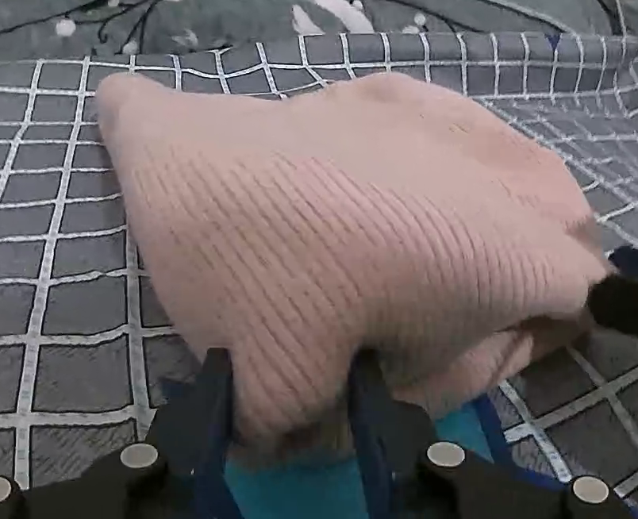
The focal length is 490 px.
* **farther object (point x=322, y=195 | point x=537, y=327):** point x=537, y=327
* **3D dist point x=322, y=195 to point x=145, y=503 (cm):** 8.8
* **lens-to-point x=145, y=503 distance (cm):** 6.9
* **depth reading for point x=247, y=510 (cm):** 12.5
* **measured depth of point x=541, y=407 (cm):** 16.4
